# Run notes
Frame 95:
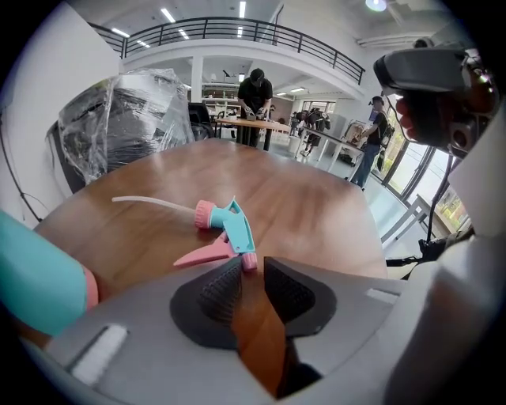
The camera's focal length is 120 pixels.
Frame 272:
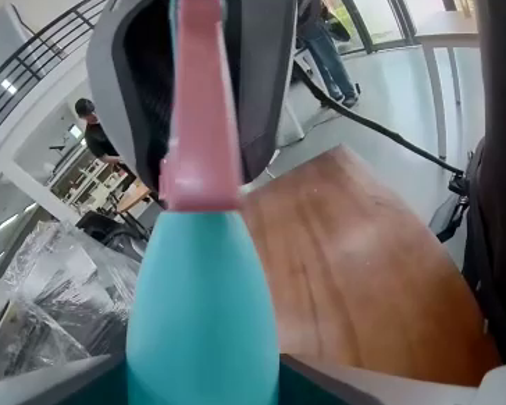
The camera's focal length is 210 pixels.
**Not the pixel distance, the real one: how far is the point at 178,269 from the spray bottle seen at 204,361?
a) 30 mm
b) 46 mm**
a)

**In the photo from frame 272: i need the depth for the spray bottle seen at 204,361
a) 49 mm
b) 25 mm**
a)

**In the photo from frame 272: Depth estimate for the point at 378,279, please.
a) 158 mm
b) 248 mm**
b)

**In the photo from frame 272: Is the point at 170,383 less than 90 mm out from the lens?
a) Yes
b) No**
a)

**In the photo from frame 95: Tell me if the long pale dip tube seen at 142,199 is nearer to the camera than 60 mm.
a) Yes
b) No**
b)

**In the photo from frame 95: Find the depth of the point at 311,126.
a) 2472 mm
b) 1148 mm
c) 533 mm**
a)

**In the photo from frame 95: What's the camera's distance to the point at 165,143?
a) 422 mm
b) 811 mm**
a)

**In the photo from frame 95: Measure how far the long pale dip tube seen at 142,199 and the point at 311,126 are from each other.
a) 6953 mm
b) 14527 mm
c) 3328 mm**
c)

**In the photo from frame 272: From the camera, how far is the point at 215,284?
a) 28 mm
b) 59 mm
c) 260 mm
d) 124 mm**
b)

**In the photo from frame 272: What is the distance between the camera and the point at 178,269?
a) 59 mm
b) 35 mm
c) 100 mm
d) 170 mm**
a)

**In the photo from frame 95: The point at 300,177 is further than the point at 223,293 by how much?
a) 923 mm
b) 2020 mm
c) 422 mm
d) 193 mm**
d)

